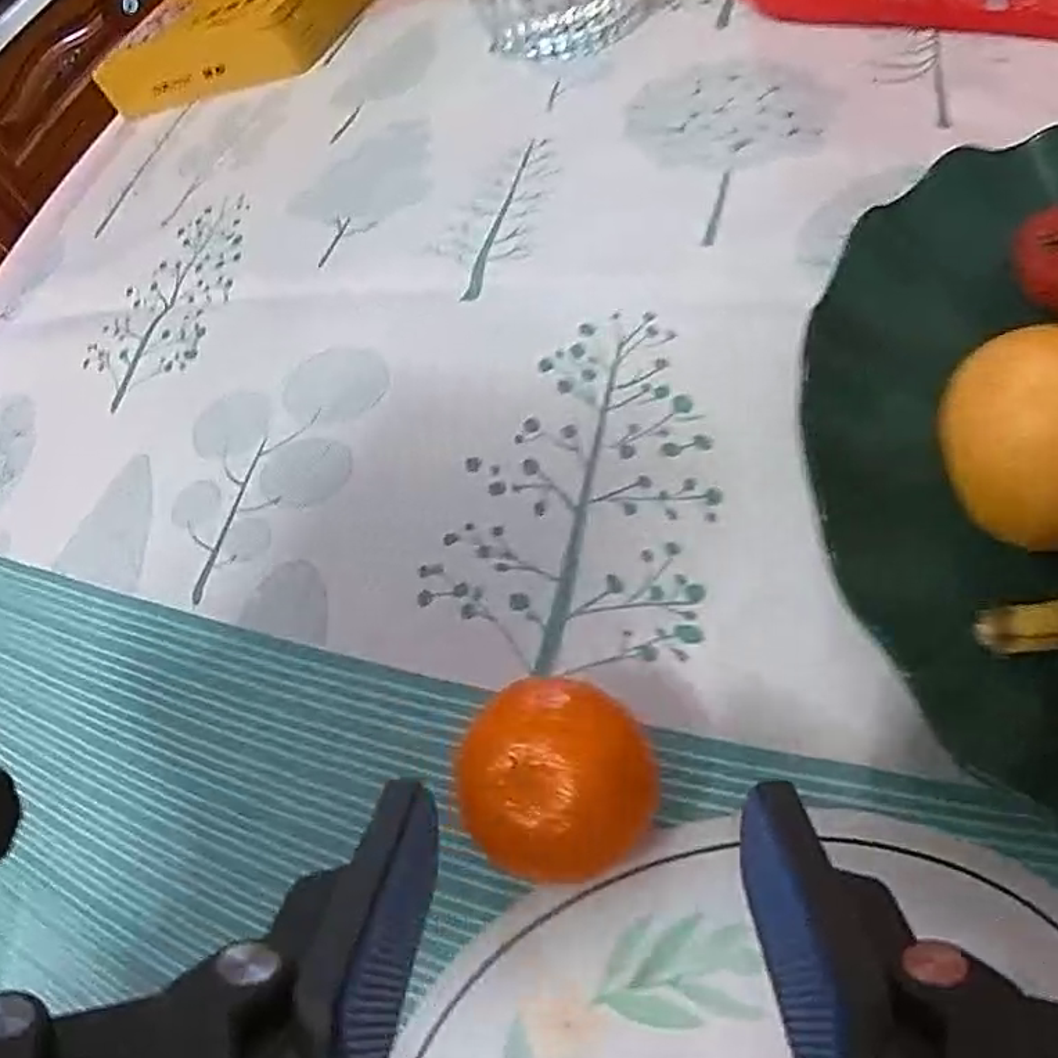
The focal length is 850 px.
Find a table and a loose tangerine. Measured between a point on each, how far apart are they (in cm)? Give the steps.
Table: pixel (337, 294), depth ≈ 30.8 cm
Loose tangerine: pixel (554, 778), depth ≈ 17.2 cm
Gap across the image ≈ 17.9 cm
Depth gap = 30.8 - 17.2 = 13.6 cm
Straight-line distance = √(gap across the image² + depth gap²) = √(17.9² + 13.6²) = 22.5 cm
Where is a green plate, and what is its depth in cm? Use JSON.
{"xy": [891, 405], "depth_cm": 20.9}
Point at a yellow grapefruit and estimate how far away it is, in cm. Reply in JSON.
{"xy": [1046, 439], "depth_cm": 16.2}
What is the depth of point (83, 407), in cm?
33.0
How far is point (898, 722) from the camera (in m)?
0.193
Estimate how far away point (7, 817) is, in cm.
10.6
